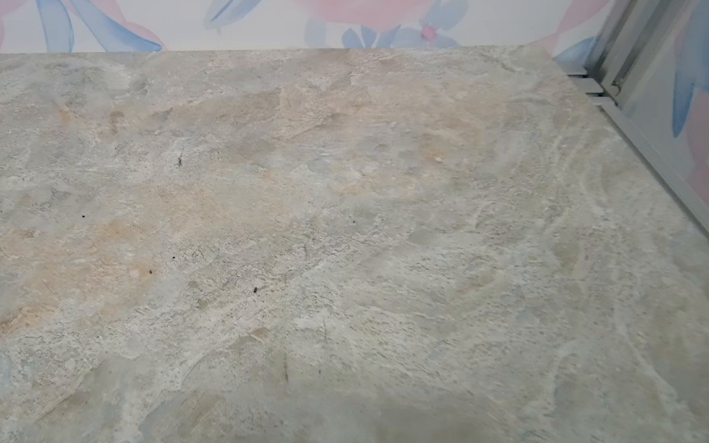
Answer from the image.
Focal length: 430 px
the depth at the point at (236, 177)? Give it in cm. About 28 centimeters
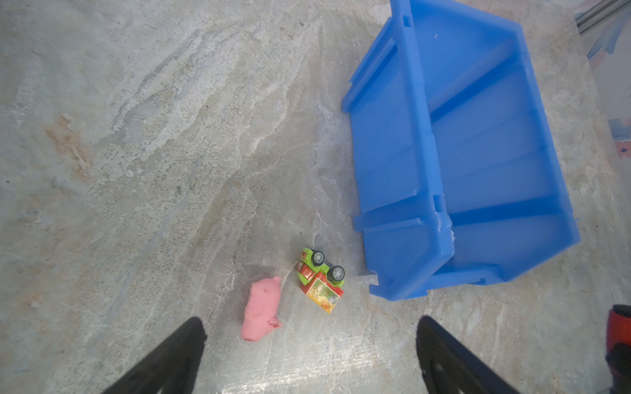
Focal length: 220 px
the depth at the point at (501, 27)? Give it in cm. About 21 centimeters
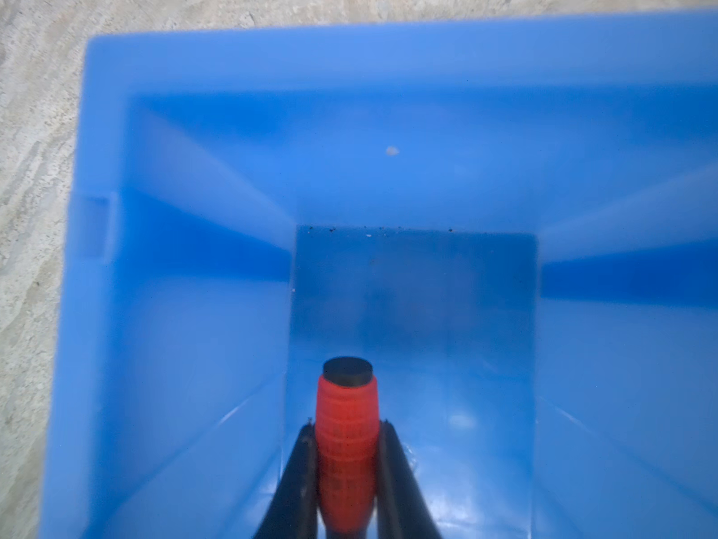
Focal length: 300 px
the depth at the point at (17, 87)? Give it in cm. About 19 centimeters
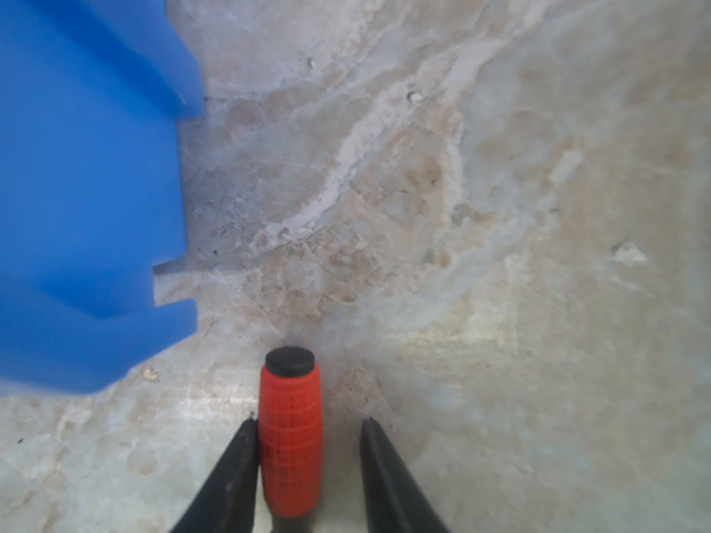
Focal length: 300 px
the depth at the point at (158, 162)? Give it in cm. About 8 centimeters
